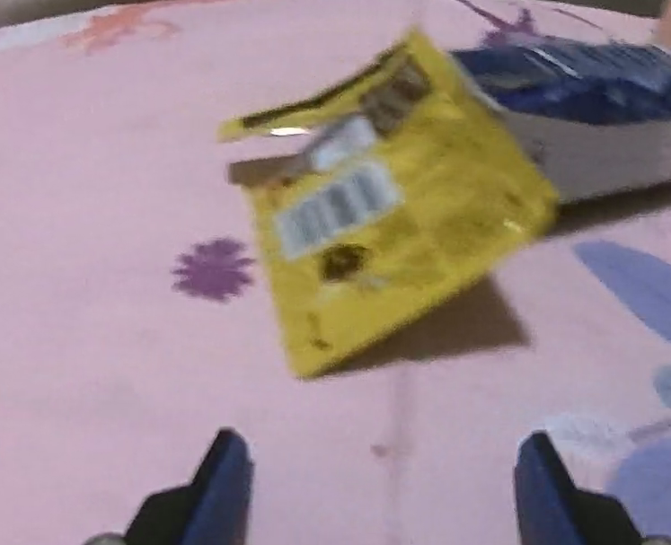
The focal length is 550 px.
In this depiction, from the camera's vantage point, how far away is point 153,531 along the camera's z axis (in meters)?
0.082

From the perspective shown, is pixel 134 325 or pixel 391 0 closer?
pixel 134 325

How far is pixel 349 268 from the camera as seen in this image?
0.151 meters

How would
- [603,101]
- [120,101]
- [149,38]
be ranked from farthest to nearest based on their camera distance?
[149,38], [120,101], [603,101]

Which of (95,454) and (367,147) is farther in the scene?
(367,147)

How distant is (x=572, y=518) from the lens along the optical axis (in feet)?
0.269

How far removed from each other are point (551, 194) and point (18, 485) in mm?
151

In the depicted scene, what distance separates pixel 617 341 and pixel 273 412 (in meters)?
0.100

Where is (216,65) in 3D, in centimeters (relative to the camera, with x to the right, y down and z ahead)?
(-6.5, -11.2, 28.0)

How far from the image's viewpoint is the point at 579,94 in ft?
0.487

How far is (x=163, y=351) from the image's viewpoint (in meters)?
0.147

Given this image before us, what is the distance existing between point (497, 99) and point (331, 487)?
110mm

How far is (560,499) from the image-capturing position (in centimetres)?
8.8

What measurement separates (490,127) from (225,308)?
0.089 meters

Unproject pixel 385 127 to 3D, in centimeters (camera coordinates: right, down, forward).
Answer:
(1.5, -4.5, 16.6)

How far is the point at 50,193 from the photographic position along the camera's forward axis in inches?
7.93

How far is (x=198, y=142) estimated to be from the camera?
0.726 ft

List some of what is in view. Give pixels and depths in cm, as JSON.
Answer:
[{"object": "yellow wrapper", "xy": [401, 215], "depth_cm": 15.1}, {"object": "blue-and-white carton", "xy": [616, 125], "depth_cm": 15.4}]
